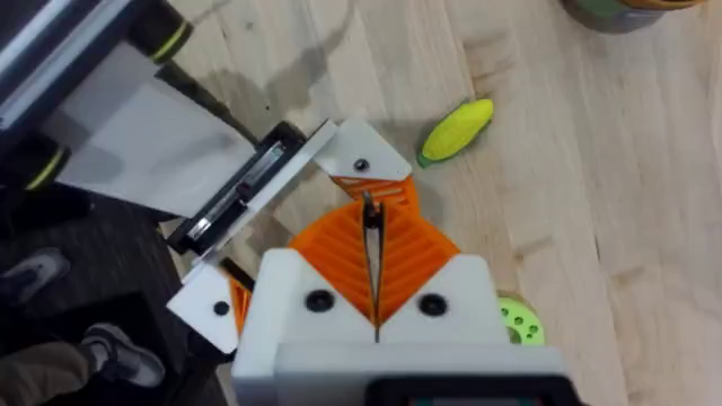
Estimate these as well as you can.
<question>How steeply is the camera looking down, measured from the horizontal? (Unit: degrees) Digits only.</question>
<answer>80</answer>
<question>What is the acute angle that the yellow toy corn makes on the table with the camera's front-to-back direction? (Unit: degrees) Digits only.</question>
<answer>43</answer>
